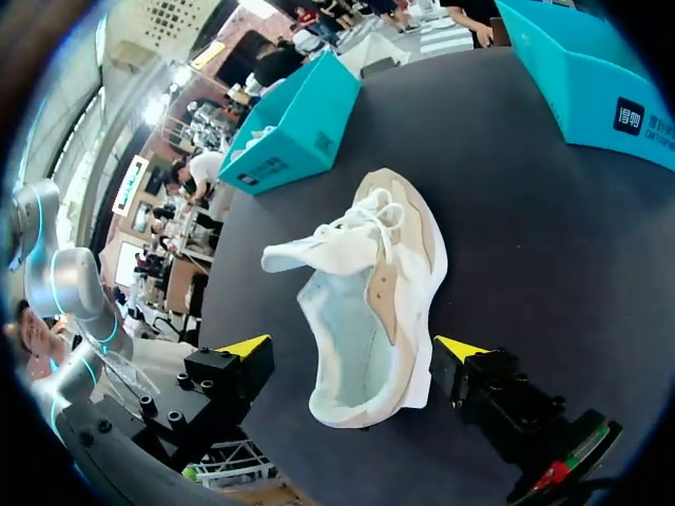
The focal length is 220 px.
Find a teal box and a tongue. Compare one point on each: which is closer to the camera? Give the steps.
Teal box: at (310, 105), depth ≈ 34.7 cm
Tongue: at (343, 253), depth ≈ 14.4 cm
Comparison: 14.4 < 34.7
Closer to the camera: tongue
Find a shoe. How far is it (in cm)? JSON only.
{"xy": [378, 258], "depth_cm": 16.7}
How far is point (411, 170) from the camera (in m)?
0.297
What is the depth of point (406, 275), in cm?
18.9
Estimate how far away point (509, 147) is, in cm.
20.9
